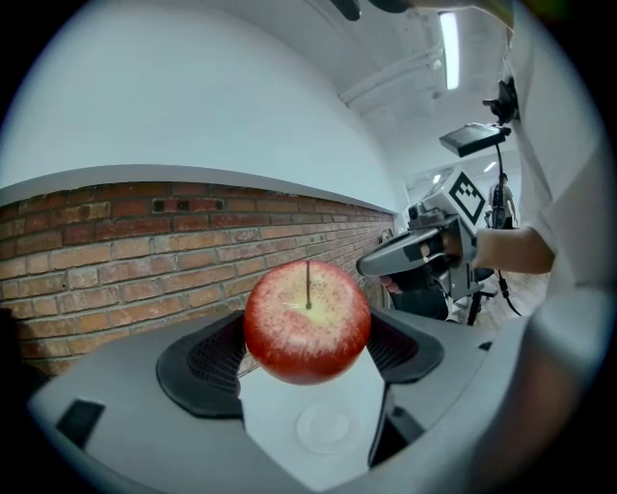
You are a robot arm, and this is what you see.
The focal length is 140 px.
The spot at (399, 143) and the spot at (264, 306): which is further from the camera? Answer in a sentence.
Comparing how far the spot at (399, 143) and the spot at (264, 306) are from the camera, the farther is the spot at (399, 143).
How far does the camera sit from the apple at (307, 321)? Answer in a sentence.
The camera's distance to the apple at (307, 321) comes out to 6 cm.
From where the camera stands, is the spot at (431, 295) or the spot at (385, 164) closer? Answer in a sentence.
In the comparison between the spot at (431, 295) and the spot at (385, 164), the closer to the camera is the spot at (431, 295).
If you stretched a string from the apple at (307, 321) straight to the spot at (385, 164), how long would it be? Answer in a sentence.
The apple at (307, 321) and the spot at (385, 164) sit about 327 cm from each other.
